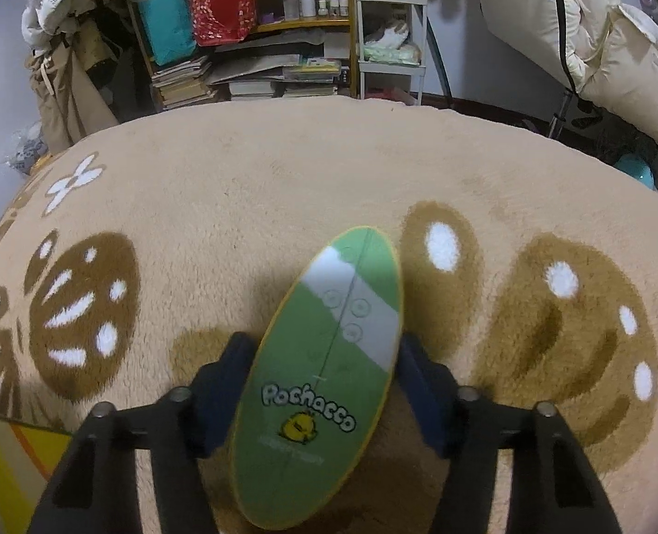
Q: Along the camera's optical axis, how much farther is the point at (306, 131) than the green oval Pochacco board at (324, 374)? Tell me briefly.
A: By about 4.1 inches.
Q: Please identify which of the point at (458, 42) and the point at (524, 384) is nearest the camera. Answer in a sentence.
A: The point at (524, 384) is closest.
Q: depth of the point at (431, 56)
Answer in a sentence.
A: It's 32.4 inches away.
